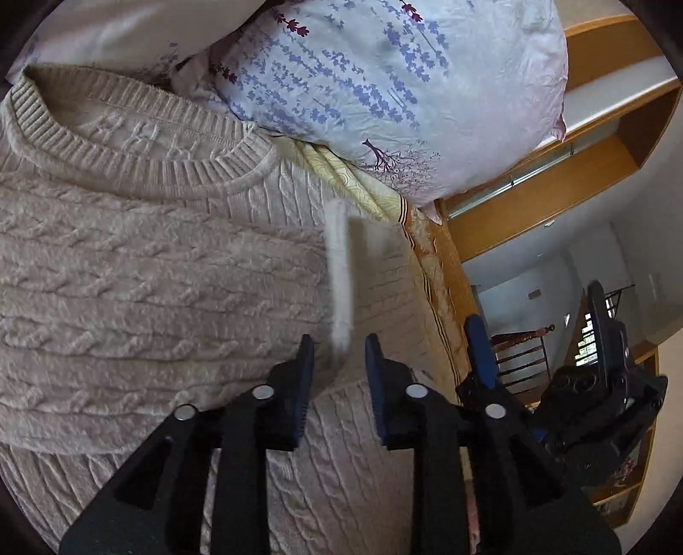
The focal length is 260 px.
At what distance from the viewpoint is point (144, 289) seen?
92mm

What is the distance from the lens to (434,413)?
0.225 feet

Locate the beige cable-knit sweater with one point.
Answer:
[149, 278]

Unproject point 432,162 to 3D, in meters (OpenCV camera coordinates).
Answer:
(0.109, -0.136, 0.274)

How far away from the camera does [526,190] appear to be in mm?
1227

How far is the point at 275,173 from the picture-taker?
0.18 meters

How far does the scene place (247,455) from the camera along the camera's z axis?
0.05 meters

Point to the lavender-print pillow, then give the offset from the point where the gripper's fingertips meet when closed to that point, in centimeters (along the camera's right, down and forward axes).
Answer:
(384, 86), offset (3.8, -20.0, 4.9)

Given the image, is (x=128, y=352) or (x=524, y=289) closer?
(x=128, y=352)

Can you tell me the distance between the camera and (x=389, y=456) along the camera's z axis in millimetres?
156

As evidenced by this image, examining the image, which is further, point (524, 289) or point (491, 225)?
point (524, 289)

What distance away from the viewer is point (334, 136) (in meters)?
0.22

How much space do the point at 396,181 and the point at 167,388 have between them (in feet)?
1.04

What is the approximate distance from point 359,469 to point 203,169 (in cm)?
21.4

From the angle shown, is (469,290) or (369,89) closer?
(369,89)

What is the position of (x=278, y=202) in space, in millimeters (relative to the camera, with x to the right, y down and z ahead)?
(-43, -54, 177)

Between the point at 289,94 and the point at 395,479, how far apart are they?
31.2cm

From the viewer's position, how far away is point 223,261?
130 millimetres

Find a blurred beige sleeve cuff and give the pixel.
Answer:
(339, 273)

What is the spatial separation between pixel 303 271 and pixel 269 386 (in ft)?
0.32
